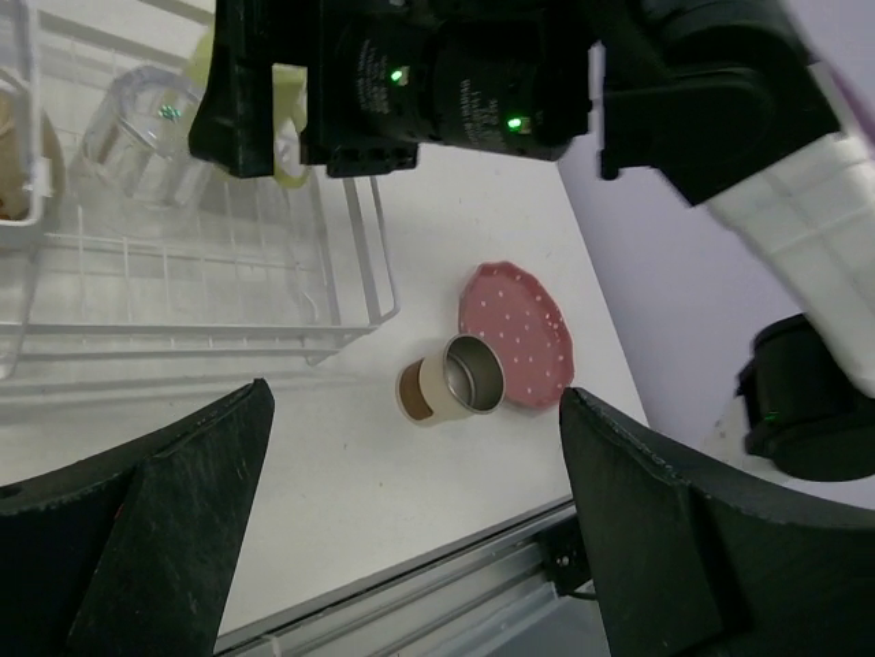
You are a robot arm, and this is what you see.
Measured along its longest side, the small steel cup @ [469, 386] is about 10.3 cm.
For the small steel cup @ [469, 386], the width is 6.7 cm.
The camera sees the pink white-dotted plate at a depth of 68.5 cm.
